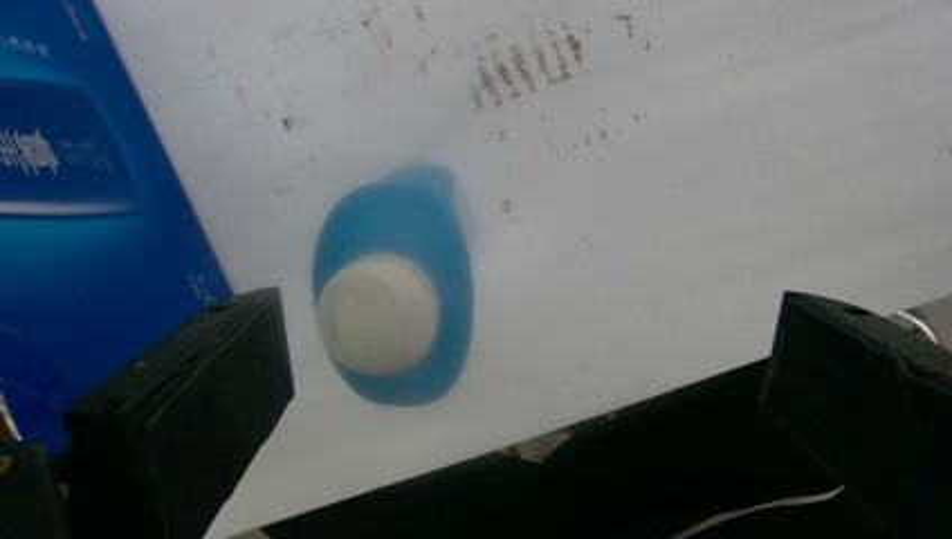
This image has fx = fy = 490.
The real-world width of the white cap is close to thirty-two millimetres.
The distance between the lens and the blue rubber bulb is one hundred thirty-one millimetres.
